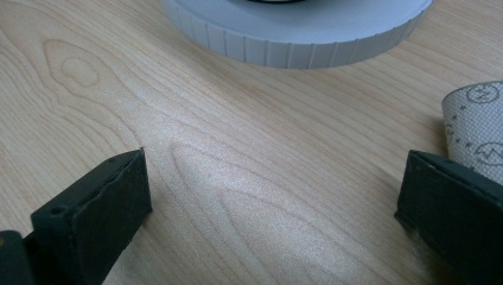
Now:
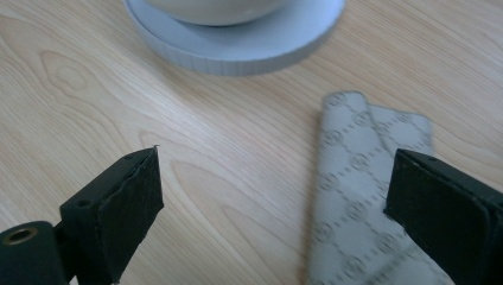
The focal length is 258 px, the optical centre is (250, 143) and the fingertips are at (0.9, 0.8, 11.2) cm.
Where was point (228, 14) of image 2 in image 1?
out of view
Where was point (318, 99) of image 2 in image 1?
[426, 99]
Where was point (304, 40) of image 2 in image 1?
[403, 18]
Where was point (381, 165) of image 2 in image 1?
out of view
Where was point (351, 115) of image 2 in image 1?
out of view
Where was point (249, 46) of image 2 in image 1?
[326, 26]
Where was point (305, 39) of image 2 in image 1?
[402, 16]
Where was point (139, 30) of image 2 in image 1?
[172, 10]
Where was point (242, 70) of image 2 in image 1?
[315, 59]
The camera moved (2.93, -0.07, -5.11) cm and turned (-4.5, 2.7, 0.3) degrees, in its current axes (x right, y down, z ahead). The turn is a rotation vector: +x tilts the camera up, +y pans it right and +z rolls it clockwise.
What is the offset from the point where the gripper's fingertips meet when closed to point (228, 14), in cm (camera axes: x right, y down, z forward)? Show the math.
Same point in image 1: out of view, so can't triangulate
Depth ≈ 13.5 cm
Right of the camera = (x − centre x) × depth ÷ focal length = (228 − 250) × 13.5 ÷ 258 = -1.2 cm
Down from the camera = (y − centre y) × depth ÷ focal length = (14 − 143) × 13.5 ÷ 258 = -6.8 cm
Offset = (right, down, depth) − fingertips = (-1.2, -6.8, 13.5) − (0.9, 0.8, 11.2) = (-2.1, -7.6, 2.3) cm
Between the fingers? no
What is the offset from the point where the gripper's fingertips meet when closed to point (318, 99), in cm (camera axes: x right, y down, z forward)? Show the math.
Same point in image 1: (426, 99)
Lens distortion: small
With the camera's turn undone = (426, 99) rotated by (4.5, -2.7, -0.3) degrees = (411, 79)
Shift in x = 411 − 318 = 93 px
Pixels from centre = 411 − 250 = 161 px
Depth = (focal length × move right − pixels from centre × move ahead) ÷ shift = (258 × 2.93 − 161 × (-5.11)) ÷ 93 = (755.94 − (-822.71)) ÷ 93 = 1578.65 ÷ 93 = 17.0 cm
Right of the camera = (x − centre x) × depth ÷ focal length = (318 − 250) × 17.0 ÷ 258 = 4.5 cm
Down from the camera = (y − centre y) × depth ÷ focal length = (99 − 143) × 17.0 ÷ 258 = -2.9 cm
Offset = (right, down, depth) − fingertips = (4.5, -2.9, 17.0) − (0.9, 0.8, 11.2) = (3.6, -3.7, 5.8) cm
Between the fingers? no
